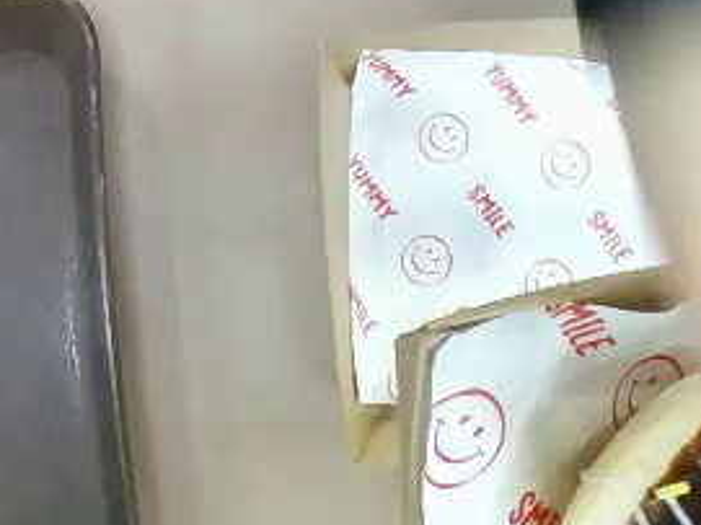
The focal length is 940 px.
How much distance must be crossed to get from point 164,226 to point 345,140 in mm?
71

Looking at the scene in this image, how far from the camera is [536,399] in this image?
13.9 cm

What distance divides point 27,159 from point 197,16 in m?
0.079

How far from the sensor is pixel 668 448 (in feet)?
0.472

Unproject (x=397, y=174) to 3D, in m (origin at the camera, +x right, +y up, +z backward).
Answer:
(0.016, 0.031, -0.330)

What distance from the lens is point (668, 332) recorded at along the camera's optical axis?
0.493 ft

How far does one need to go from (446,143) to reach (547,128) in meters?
0.036

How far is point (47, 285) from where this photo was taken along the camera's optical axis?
1.077ft

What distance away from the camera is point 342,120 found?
328mm

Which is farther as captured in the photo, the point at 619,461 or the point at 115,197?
the point at 115,197

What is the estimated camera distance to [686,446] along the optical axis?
145 millimetres

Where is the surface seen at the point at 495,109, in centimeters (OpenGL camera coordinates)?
(5.0, 5.5, -32.8)

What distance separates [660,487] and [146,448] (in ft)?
0.748

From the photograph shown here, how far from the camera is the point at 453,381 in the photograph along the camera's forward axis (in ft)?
0.446

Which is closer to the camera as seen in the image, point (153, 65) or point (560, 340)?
point (560, 340)

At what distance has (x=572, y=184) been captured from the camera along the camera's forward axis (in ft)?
1.080

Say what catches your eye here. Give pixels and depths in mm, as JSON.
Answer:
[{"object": "paper-lined box", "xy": [492, 440], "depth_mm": 136}]
